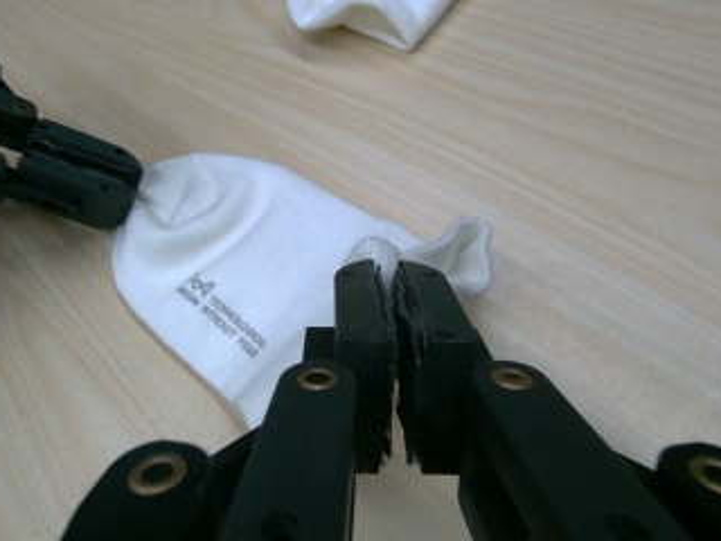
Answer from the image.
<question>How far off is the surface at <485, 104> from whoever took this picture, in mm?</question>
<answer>about 199 millimetres</answer>
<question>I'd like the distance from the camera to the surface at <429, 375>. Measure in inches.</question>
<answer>about 2.7 inches</answer>
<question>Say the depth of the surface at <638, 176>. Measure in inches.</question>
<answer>about 6.7 inches</answer>
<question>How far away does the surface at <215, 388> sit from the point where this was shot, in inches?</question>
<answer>about 6.1 inches</answer>
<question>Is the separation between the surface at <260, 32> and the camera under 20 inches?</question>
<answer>yes</answer>
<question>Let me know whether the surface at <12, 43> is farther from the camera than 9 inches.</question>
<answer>yes</answer>
